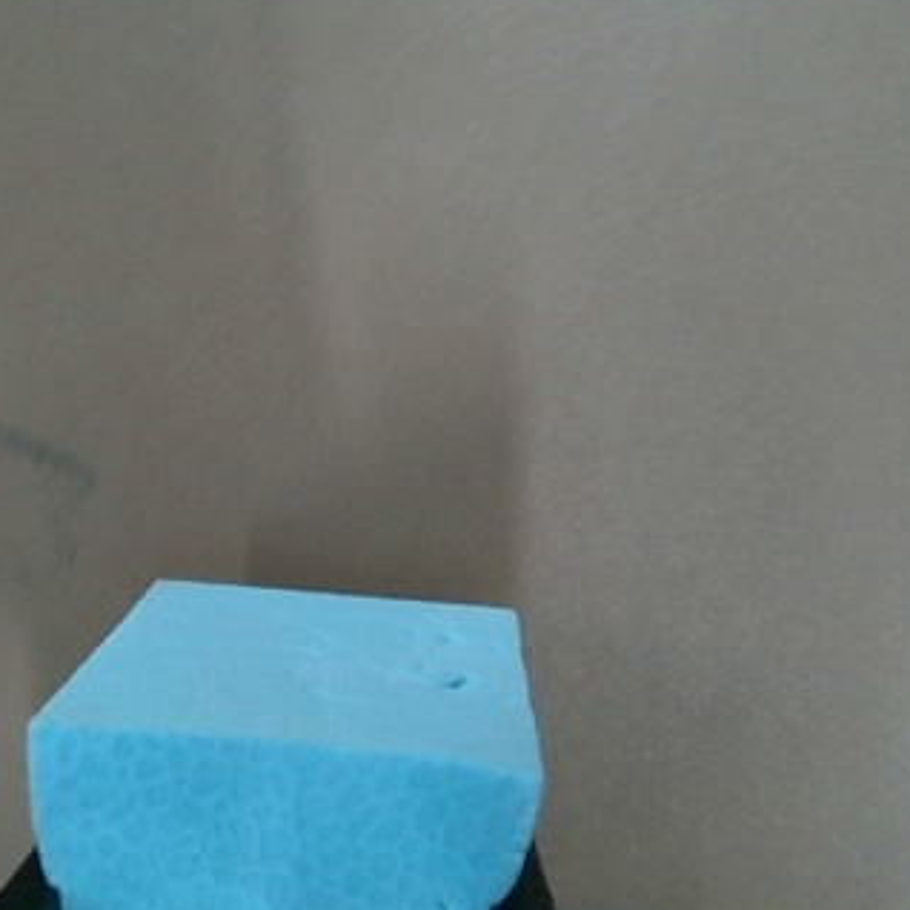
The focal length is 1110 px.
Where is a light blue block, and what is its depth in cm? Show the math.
Pixel: (290, 779)
Edge pixels: (47, 865), (519, 865)
Size in pixels = 519 - 47 = 472 px
True size ~ 5.6 cm
Distance from the camera = focal length * true size / size in pixels = 1110 * 5.6 / 472 = 13.2 cm
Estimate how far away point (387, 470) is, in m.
0.19
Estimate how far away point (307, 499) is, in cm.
19.0
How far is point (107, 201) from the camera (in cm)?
18.4
